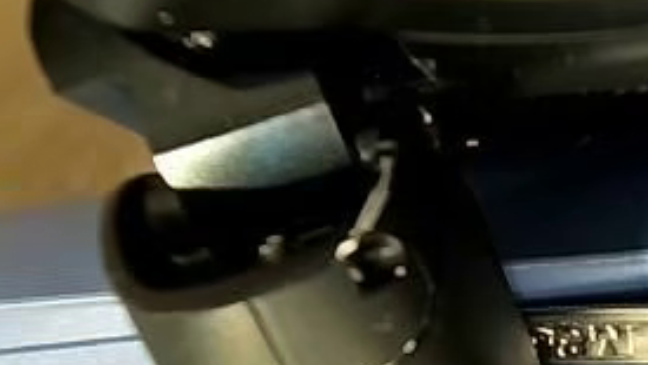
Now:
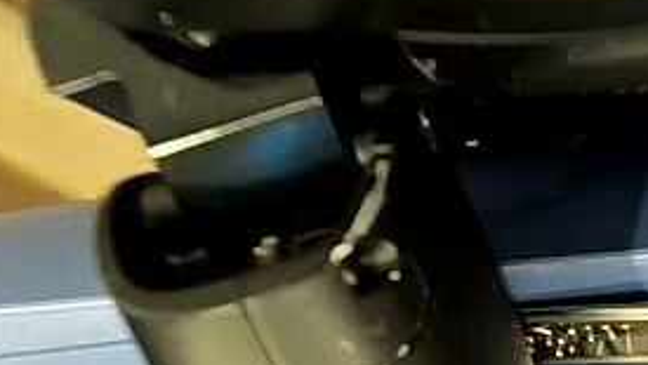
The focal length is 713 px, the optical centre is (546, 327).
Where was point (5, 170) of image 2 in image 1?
hidden
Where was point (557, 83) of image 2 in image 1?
on the gripper
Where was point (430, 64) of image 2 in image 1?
on the gripper
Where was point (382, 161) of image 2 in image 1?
on the gripper
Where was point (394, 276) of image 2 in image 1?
on the gripper
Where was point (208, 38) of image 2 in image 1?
on the gripper
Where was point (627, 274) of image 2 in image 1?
moved
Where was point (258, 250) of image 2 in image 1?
on the gripper
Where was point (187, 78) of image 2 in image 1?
on the gripper
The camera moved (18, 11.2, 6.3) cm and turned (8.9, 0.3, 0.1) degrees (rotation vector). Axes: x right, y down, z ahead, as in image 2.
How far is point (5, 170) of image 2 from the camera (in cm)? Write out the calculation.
Match in image 1: hidden, so can't triangulate
Depth ≈ 37.1 cm
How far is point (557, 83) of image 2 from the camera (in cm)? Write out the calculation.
Match in image 1: it moves with the camera, so can't triangulate
Depth ≈ 6.2 cm
